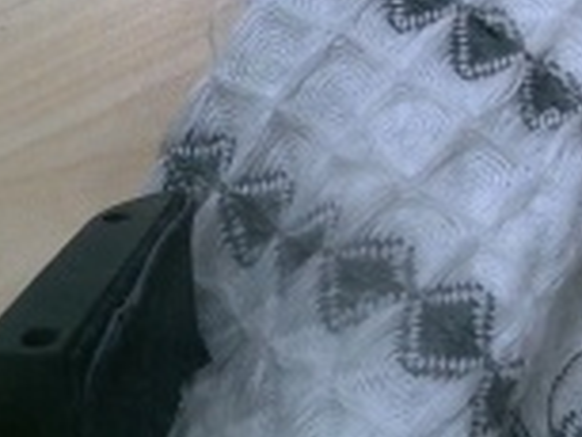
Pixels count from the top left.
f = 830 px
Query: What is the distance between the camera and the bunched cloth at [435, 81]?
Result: about 92 mm
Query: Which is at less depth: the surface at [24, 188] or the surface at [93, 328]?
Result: the surface at [93, 328]
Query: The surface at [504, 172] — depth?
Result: about 86 mm
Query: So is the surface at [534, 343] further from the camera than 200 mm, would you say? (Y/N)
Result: N
